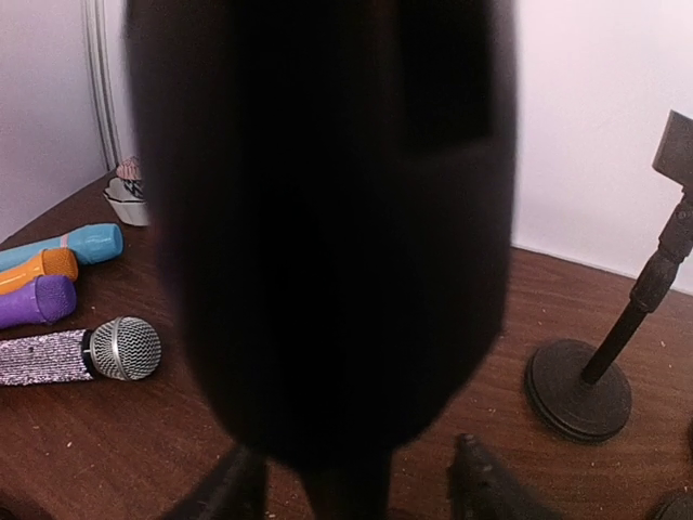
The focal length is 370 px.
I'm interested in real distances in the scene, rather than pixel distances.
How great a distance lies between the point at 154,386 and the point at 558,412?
1.040ft

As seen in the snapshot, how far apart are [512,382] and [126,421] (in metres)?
0.310

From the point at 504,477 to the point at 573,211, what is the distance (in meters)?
0.473

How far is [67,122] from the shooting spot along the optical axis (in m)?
0.488

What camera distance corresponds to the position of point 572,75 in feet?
1.147

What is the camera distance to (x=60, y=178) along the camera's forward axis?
50.4 centimetres

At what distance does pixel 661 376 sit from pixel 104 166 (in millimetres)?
934

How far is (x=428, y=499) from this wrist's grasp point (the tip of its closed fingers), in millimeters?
155

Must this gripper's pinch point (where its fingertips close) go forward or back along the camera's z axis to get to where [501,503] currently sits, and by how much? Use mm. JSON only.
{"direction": "back", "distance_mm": 35}

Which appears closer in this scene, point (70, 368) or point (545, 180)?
point (70, 368)

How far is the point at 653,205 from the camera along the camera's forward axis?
390 millimetres

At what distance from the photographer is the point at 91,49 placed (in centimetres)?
47.2

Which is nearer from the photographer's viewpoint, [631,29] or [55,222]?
[631,29]

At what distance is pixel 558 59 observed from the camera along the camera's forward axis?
34.5cm

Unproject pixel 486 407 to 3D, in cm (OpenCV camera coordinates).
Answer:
(10.6, 11.8, 25.9)

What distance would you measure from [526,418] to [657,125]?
1.315 feet

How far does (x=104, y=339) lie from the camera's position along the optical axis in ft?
0.733

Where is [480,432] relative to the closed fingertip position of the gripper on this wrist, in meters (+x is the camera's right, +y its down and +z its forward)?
(0.094, 0.076, 0.149)

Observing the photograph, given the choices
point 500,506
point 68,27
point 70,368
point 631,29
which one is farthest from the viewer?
point 68,27

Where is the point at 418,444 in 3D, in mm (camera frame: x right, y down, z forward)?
(47, 132, 233)

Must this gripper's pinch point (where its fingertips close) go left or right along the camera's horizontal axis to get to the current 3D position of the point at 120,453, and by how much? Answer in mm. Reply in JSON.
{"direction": "left", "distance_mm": 164}

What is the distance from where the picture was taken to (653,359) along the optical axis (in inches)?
11.72

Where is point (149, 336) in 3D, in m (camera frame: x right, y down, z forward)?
(-0.152, 0.060, 0.245)

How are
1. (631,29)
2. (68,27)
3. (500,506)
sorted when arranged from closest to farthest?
(500,506) → (631,29) → (68,27)

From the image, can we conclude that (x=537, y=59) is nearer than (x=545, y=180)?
Yes

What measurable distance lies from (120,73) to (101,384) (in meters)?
0.557

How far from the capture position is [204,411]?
239 mm
